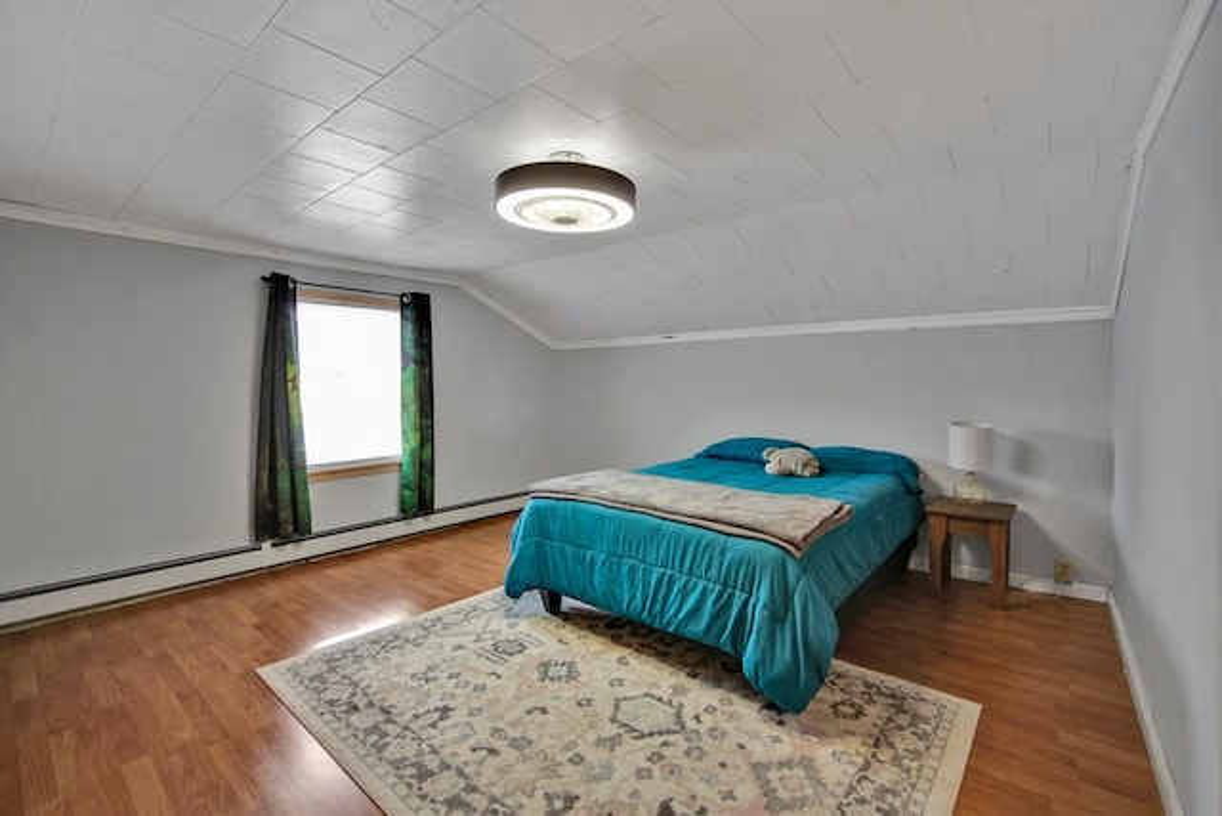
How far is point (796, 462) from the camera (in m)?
3.635
